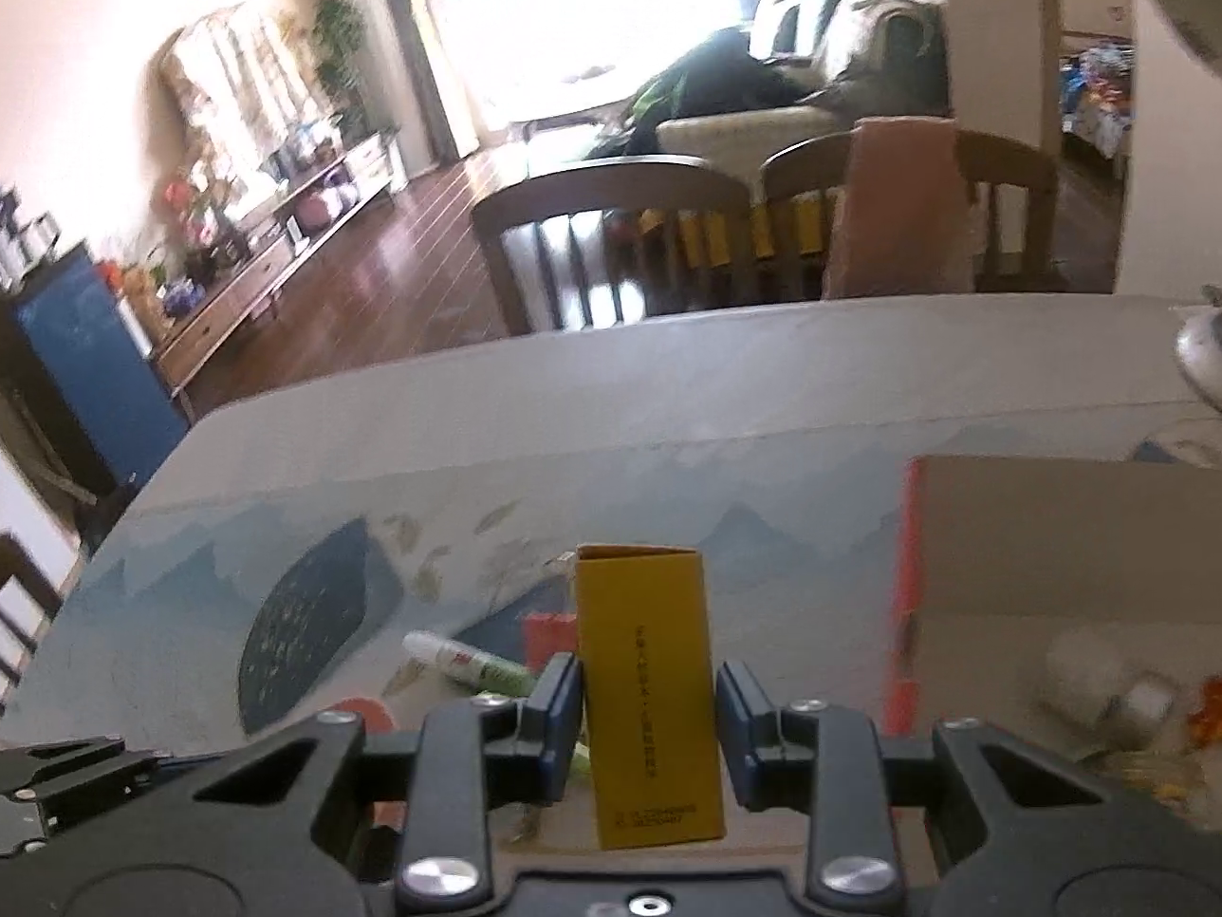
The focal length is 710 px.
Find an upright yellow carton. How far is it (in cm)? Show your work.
Pixel: (646, 697)
Opposite edges: (635, 546), (659, 845)
Size in pixels = √((659 − 635)² + (845 − 546)²) = 300 px
True size ≈ 6.4 cm
Distance from the camera = focal length × true size ÷ size in pixels = 710 × 6.4 ÷ 300 = 15.1 cm
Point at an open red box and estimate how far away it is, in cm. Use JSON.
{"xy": [1142, 564], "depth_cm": 29.1}
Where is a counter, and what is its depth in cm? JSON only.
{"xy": [763, 393], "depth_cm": 52.3}
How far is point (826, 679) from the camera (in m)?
0.35
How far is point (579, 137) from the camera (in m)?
2.89
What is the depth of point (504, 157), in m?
4.09
